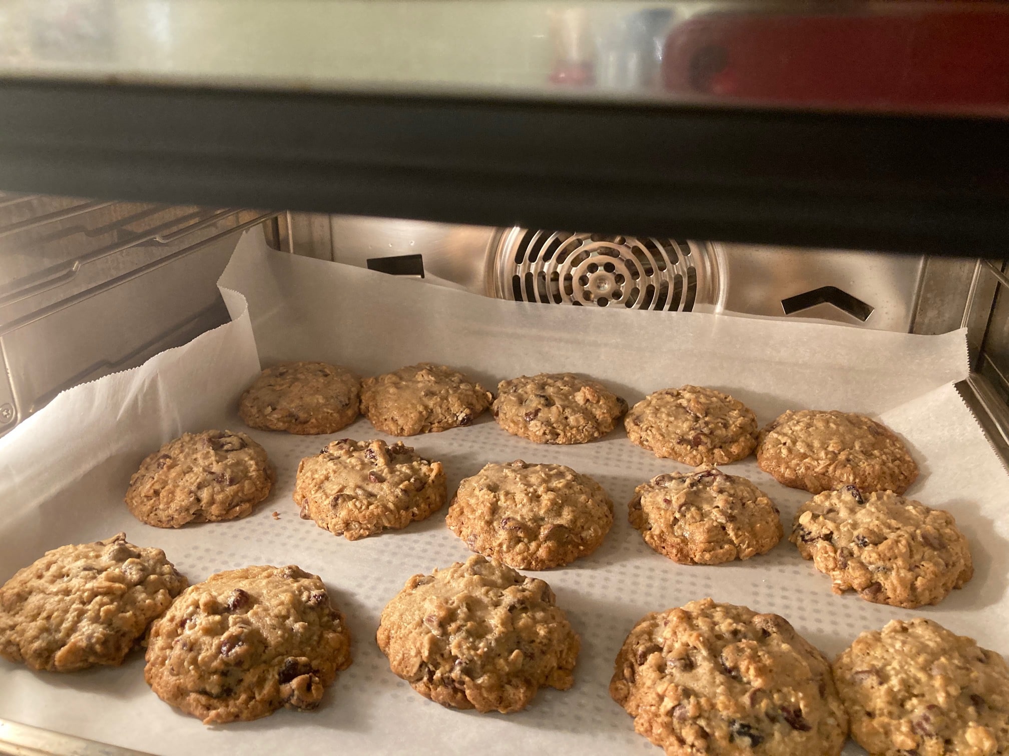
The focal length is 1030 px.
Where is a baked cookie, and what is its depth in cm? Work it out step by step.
Pixel: (248, 645)
Endpoints: (143, 671), (345, 623)
Size in the image = √((345 − 143)² + (671 − 623)²) = 208 px
Physical size ≈ 8.3 cm
Distance from the camera = focal length × physical size / size in the image = 1030 × 8.3 / 208 = 41.1 cm
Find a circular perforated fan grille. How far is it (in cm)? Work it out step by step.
Pixel: (604, 270)
Endpoints: (493, 264), (719, 276)
Size in the image = √((719 − 493)² + (276 − 264)²) = 226 px
Physical size ≈ 12.6 cm
Distance from the camera = focal length × physical size / size in the image = 1030 × 12.6 / 226 = 57.4 cm
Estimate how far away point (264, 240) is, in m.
0.61
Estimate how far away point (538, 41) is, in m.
0.22
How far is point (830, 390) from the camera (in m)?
0.56
